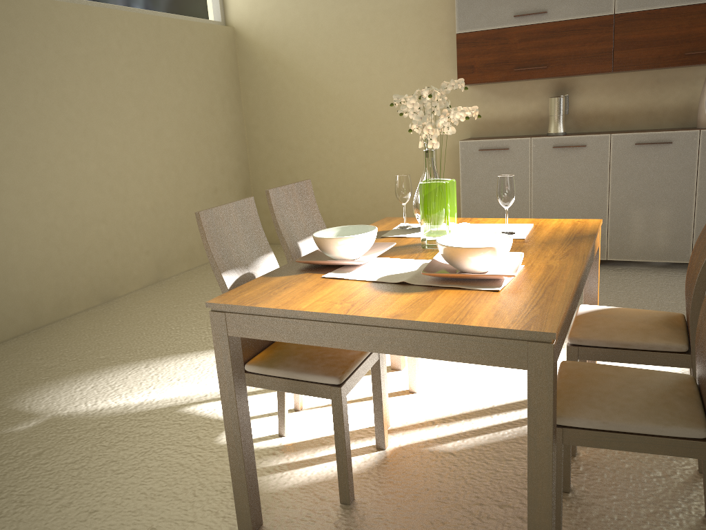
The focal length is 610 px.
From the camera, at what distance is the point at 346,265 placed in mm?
2127

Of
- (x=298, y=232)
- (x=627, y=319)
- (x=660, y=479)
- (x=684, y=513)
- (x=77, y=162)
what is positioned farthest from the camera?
(x=77, y=162)

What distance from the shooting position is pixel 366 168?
230 inches

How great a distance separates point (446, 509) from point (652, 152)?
136 inches

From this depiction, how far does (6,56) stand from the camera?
3962 millimetres

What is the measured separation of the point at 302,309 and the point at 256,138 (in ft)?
16.0

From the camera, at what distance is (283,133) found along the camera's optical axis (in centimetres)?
613

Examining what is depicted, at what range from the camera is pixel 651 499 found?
2019 mm

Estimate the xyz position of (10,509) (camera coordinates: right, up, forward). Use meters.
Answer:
(-1.24, -0.89, 2.22)

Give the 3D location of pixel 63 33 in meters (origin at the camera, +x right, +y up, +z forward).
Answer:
(-2.05, 1.64, 4.33)

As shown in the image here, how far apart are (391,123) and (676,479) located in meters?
4.13

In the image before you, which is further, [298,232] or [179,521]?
[298,232]

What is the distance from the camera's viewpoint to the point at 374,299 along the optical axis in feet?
5.66

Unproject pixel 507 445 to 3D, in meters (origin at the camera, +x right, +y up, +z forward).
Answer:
(0.60, -0.71, 2.40)

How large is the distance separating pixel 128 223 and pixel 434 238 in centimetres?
342

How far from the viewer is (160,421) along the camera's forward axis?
280cm

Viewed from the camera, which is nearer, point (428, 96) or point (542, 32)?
point (428, 96)

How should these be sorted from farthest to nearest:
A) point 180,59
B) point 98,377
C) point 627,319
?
point 180,59 > point 98,377 > point 627,319

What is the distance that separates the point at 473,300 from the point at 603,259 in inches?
139

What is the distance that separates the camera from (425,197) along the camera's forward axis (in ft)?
7.35

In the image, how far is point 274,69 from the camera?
6.00m

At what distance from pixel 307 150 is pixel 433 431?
13.3ft

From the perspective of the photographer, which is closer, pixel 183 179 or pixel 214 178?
pixel 183 179
